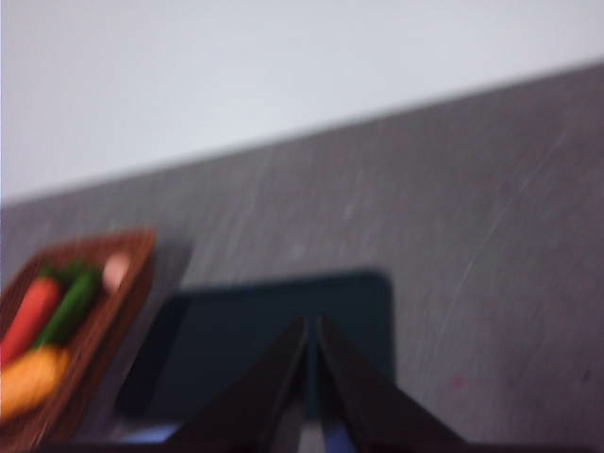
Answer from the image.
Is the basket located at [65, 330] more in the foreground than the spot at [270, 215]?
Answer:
Yes.
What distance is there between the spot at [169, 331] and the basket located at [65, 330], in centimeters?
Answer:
12.8 centimeters.
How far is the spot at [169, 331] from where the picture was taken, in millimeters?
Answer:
469 millimeters.
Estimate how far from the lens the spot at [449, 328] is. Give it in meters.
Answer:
0.377 meters.
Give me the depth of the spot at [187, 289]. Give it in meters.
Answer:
0.522 meters.
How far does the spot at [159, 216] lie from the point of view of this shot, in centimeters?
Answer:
69.3 centimeters.
